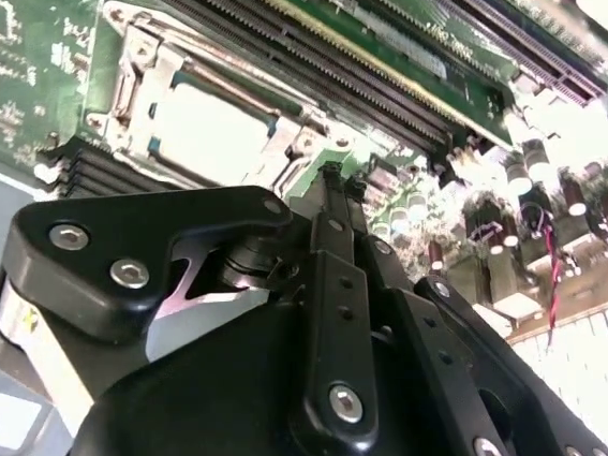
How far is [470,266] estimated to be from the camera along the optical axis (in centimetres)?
21.2

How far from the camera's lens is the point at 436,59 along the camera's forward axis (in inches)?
5.04

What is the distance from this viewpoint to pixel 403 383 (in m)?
0.08

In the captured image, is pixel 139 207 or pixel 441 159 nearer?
pixel 139 207

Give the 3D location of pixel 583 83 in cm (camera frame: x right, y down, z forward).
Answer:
(8.5, -4.4, 12.8)

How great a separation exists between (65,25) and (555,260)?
20.6 centimetres

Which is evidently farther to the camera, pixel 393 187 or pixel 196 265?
pixel 393 187

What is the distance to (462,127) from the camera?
0.15 m

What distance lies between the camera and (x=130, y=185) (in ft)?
0.70

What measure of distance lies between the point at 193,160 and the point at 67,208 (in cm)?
10.9

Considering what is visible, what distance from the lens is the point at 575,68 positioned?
12.6cm

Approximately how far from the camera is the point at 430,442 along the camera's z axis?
0.226 ft

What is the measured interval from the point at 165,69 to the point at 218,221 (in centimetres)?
8.5

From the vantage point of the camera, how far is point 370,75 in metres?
0.14

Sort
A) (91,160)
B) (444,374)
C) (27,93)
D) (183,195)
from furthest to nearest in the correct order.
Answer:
(91,160)
(27,93)
(183,195)
(444,374)

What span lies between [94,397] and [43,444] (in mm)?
148

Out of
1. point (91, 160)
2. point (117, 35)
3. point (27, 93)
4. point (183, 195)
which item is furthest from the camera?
point (91, 160)

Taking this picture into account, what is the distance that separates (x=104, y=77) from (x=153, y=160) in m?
0.04

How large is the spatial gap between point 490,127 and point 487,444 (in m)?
0.09

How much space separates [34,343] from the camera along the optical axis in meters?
0.07

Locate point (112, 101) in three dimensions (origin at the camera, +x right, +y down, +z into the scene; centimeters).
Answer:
(-7.8, -5.1, 16.9)

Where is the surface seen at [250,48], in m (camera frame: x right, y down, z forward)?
(-0.018, -0.062, 0.145)

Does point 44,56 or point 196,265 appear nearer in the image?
point 196,265
